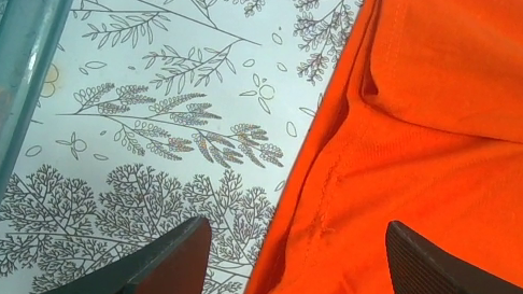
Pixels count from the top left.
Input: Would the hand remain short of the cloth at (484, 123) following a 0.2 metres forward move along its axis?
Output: no
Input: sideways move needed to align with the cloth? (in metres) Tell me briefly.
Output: 0.117 metres right to line up with the cloth.
